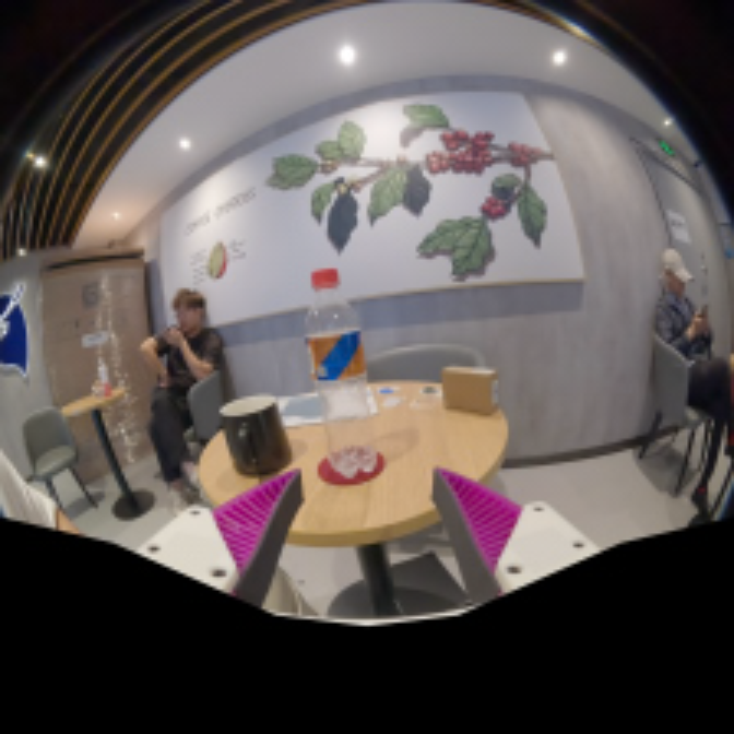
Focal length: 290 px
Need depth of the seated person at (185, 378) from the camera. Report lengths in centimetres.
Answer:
163.6 cm.
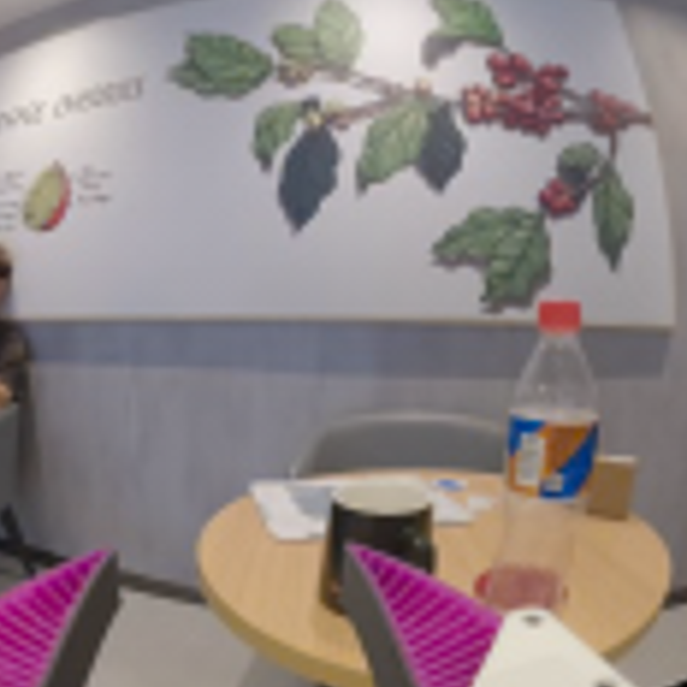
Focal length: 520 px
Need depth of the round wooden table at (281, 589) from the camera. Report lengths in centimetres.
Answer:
43.5 cm.
